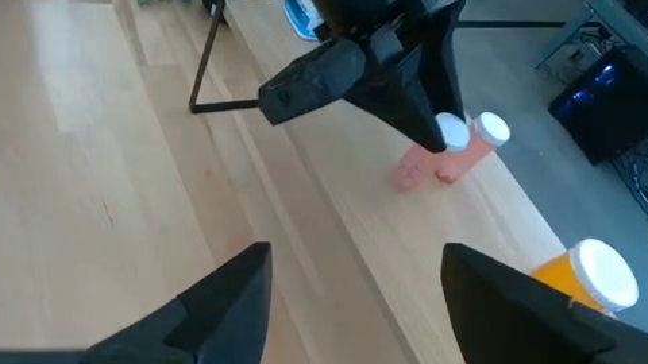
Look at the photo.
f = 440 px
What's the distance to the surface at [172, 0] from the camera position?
0.576 m

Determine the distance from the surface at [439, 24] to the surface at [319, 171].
0.123 m

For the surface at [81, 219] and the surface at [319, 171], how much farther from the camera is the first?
0.058 m

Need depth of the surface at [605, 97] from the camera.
2.659 m

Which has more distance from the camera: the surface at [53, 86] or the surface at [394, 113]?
the surface at [53, 86]

